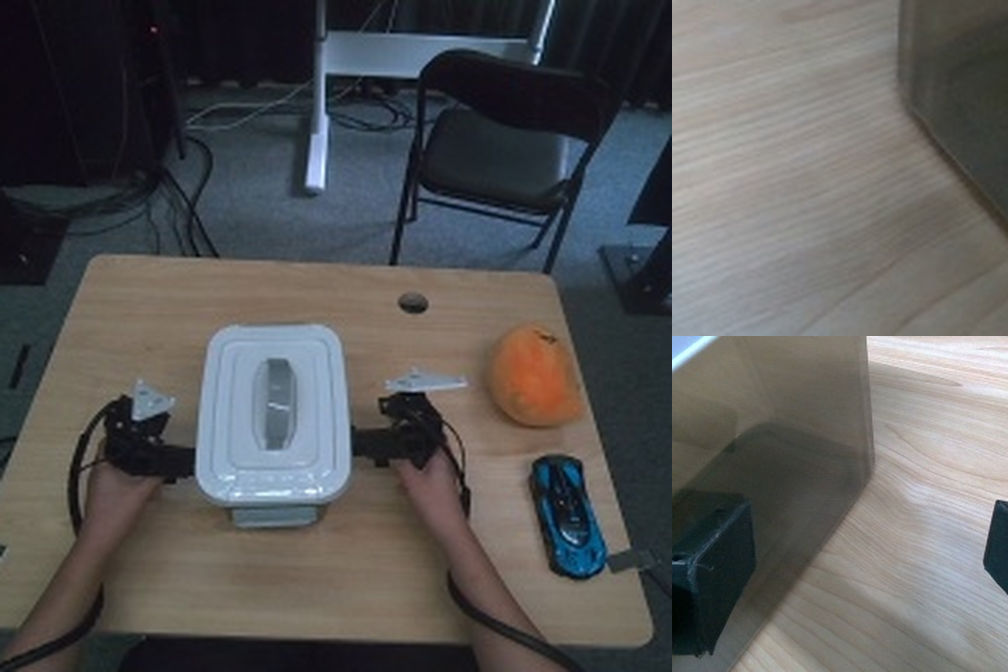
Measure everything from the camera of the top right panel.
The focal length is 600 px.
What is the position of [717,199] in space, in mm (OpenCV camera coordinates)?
(-32, 8, 156)

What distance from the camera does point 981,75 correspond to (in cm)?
12.5

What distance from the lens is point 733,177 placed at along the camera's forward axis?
0.160 metres

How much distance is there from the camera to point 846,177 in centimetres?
16.2

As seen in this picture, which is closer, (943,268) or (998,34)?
(998,34)

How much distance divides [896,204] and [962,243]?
0.064ft

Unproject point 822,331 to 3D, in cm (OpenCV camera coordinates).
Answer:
(-0.4, 3.8, 13.5)

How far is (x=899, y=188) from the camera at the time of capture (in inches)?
6.32

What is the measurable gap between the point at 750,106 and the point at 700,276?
0.184ft

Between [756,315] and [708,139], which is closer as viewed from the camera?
[756,315]

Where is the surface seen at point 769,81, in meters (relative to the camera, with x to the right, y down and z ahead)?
(-0.021, -0.026, 0.182)

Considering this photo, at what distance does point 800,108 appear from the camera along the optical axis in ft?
0.578

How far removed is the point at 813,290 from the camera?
14.1 cm

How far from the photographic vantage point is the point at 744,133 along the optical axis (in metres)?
0.170

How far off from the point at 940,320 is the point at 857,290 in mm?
21

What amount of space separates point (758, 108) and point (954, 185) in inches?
2.36

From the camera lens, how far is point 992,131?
0.434 ft

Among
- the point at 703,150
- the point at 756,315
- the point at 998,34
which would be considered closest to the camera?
the point at 998,34

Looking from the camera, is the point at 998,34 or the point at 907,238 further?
the point at 907,238

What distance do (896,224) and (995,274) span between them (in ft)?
0.090

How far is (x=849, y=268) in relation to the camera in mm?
145

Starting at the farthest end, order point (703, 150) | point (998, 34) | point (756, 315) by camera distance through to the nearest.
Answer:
point (703, 150) → point (756, 315) → point (998, 34)

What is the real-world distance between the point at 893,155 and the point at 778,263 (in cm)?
4.6
